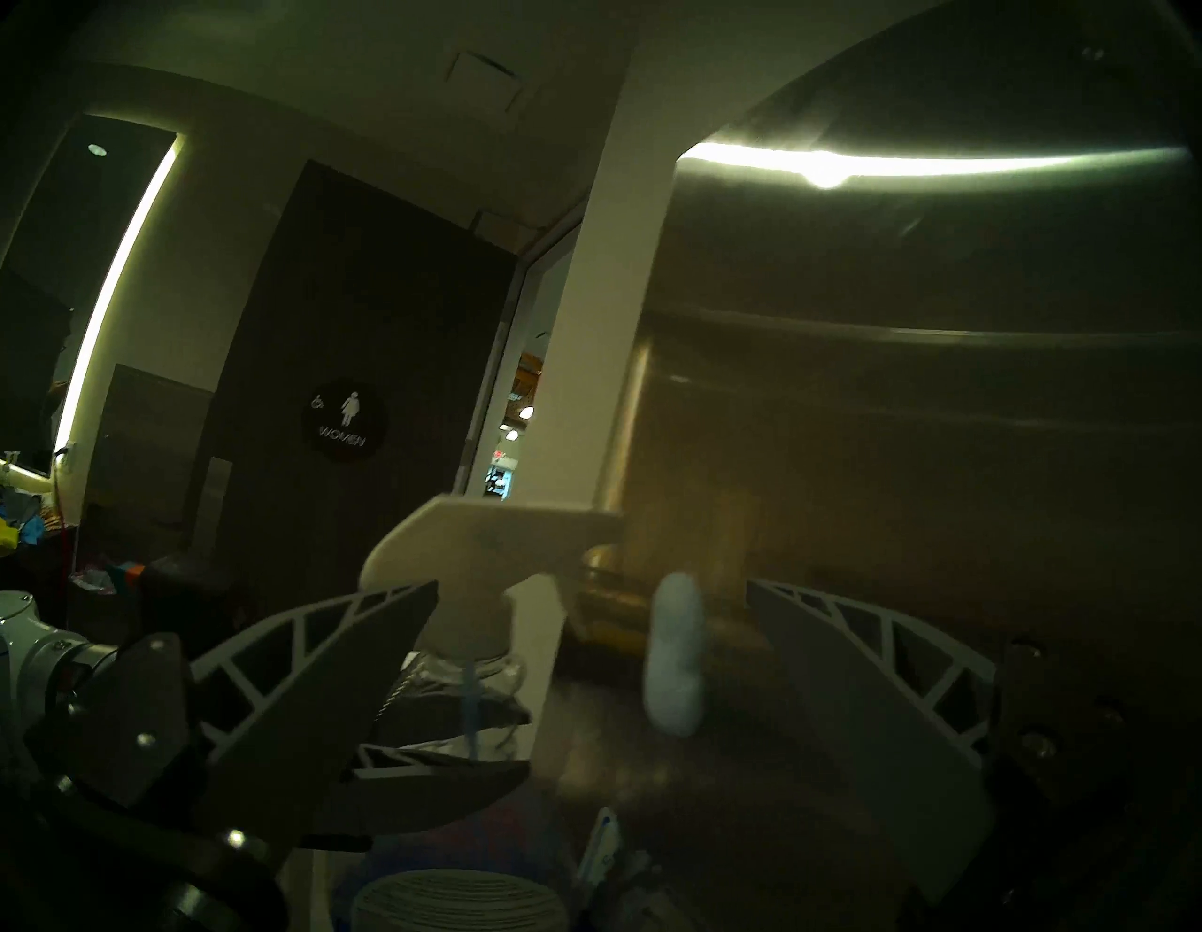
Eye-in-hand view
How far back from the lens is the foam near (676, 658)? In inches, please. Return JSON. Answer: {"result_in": 7.6}
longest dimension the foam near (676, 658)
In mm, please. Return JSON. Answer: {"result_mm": 70}
